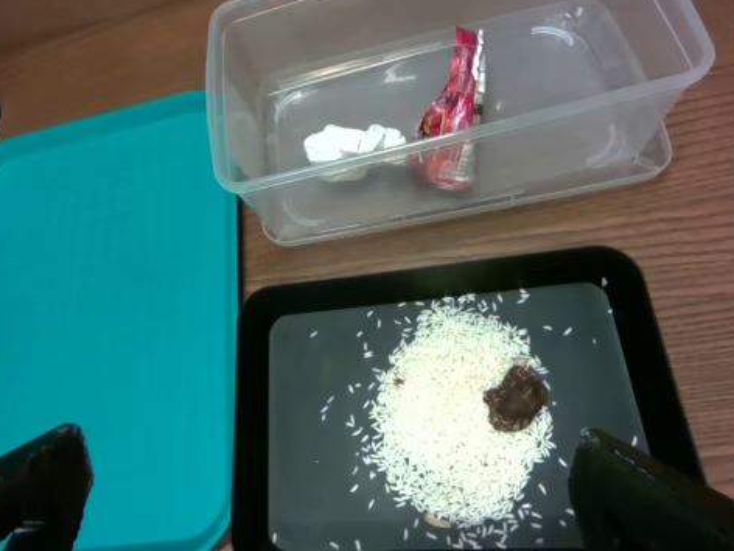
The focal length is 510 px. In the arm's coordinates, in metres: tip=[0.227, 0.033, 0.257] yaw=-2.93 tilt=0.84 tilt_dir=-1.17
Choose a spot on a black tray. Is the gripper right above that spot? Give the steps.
Black tray: at (613, 386)
Where the gripper would land: (412, 471)
Error right in the picture ≈ 0.134 m
Error up in the picture ≈ 0.052 m
Picture right, in the arm's axes = (cos(yaw), sin(yaw)) = (cos(-2.93), sin(-2.93)) = (-0.978, -0.210)
Picture up, in the arm's axes = (-sin(yaw), cos(yaw)) = (0.210, -0.978)
Move = error right × picture right + error up × picture up = 0.134 × (-0.978, -0.210) + 0.052 × (0.210, -0.978) = (-0.120, -0.079) m
Target = tip + move = (0.227, 0.033) + (-0.120, -0.079) = (0.107, -0.046) m
Length of the move = √((-0.120)² + (-0.079)²) = 0.144 m
Lined up (within 0.02 m)? 0.144 ≥ 0.02, so no
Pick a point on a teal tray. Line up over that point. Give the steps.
Teal tray: at (80, 338)
Where the gripper would land: (412, 471)
Error right in the picture ≈ -0.281 m
Error up in the picture ≈ 0.107 m
Picture right, in the arm's axes = (cos(yaw), sin(yaw)) = (cos(-2.93), sin(-2.93)) = (-0.978, -0.210)
Picture up, in the arm's axes = (-sin(yaw), cos(yaw)) = (0.210, -0.978)
Move = error right × picture right + error up × picture up = -0.281 × (-0.978, -0.210) + 0.107 × (0.210, -0.978) = (0.297, -0.046) m
Target = tip + move = (0.227, 0.033) + (0.297, -0.046) = (0.524, -0.013) m
Length of the move = √(0.297² + (-0.046)²) = 0.301 m
Lined up already (within 0.02 m)? 0.301 ≥ 0.02, so no
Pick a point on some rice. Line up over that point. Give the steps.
Rice: at (453, 361)
Where the gripper would land: (412, 471)
Error right in the picture ≈ 0.033 m
Error up in the picture ≈ 0.073 m
Picture right, in the arm's axes = (cos(yaw), sin(yaw)) = (cos(-2.93), sin(-2.93)) = (-0.978, -0.210)
Picture up, in the arm's axes = (-sin(yaw), cos(yaw)) = (0.210, -0.978)
Move = error right × picture right + error up × picture up = 0.033 × (-0.978, -0.210) + 0.073 × (0.210, -0.978) = (-0.017, -0.078) m
Target = tip + move = (0.227, 0.033) + (-0.017, -0.078) = (0.210, -0.045) m
Length of the move = √((-0.017)² + (-0.078)²) = 0.080 m
Lined up already (within 0.02 m)? 0.080 ≥ 0.02, so no
